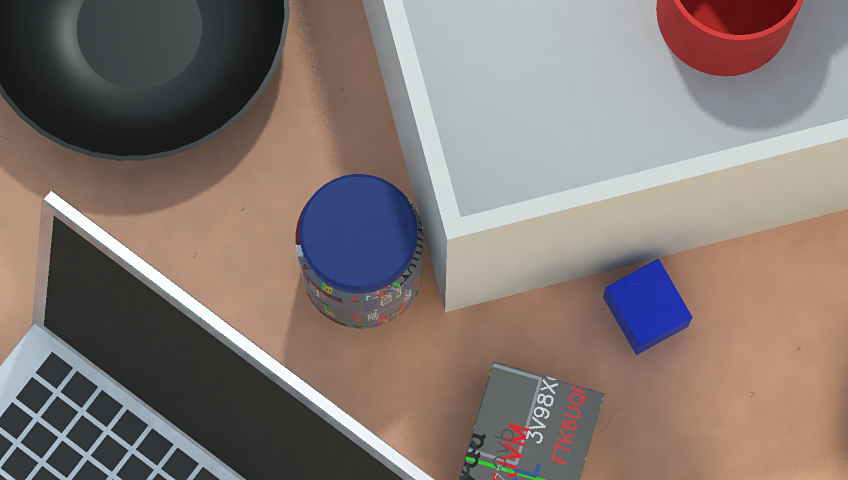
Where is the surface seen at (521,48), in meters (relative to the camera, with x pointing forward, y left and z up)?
(1.904, -0.060, 0.117)

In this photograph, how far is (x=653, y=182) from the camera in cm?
166.5

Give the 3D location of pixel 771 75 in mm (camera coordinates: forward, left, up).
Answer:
(1900, -212, 100)

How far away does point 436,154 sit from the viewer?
1.668 meters

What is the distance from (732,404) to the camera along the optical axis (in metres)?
1.863

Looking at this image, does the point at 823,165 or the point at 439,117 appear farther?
the point at 439,117

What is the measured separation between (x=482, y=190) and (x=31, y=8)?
0.971 ft

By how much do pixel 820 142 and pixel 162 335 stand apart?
1.242 feet

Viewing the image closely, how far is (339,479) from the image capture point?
1732 mm

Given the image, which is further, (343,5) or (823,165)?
(343,5)

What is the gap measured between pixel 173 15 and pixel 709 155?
1.310 feet

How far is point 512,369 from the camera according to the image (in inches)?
72.41

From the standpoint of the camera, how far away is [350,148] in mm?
1895

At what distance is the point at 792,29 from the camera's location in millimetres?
1906

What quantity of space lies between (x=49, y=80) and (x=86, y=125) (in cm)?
3.8

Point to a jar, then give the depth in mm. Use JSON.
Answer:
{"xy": [360, 251], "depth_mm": 1762}

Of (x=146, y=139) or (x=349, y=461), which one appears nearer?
(x=349, y=461)

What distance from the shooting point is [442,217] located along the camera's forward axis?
1.661 metres
